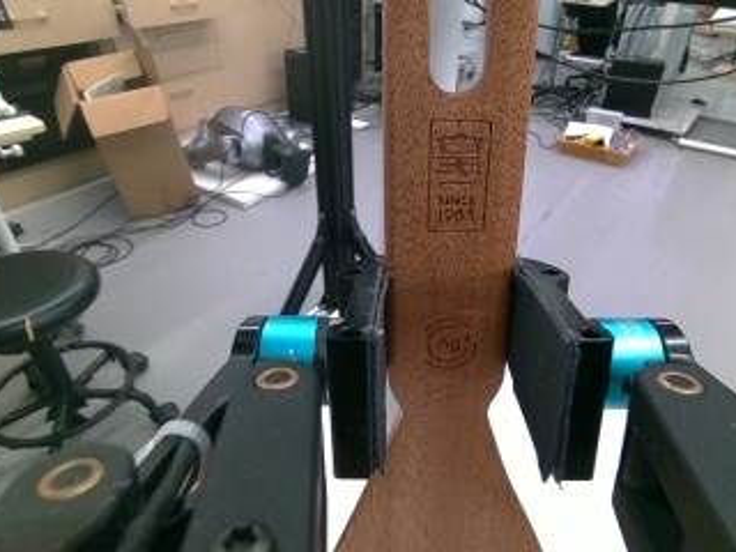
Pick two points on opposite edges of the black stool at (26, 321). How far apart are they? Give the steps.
Physical size ≈ 41.6 cm
Endpoints: (5, 256), (66, 437)
Apparent size = √((66 − 5)² + (437 − 256)²) = 191 px
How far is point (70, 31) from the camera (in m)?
2.09
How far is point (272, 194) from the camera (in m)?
2.32
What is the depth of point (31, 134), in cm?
119.6
